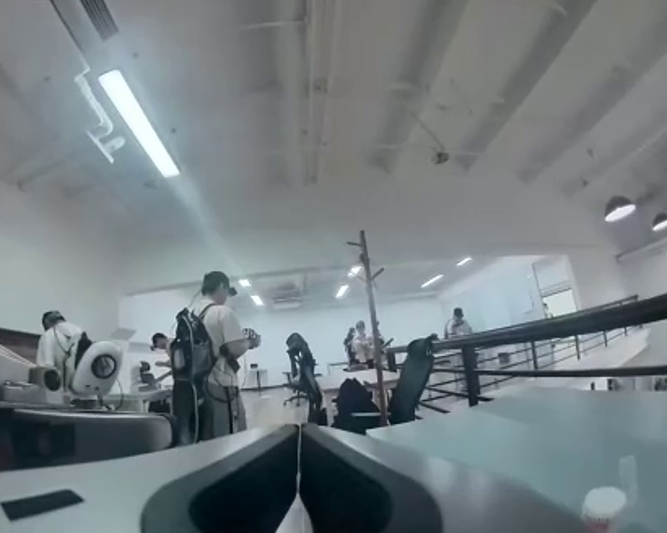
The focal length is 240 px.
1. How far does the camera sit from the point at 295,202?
about 378.0 cm
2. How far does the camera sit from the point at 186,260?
about 324.2 cm
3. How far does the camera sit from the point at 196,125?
about 242.3 cm
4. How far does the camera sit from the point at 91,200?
about 253.5 cm
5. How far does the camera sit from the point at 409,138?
about 341.4 cm
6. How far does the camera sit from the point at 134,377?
about 280.8 cm
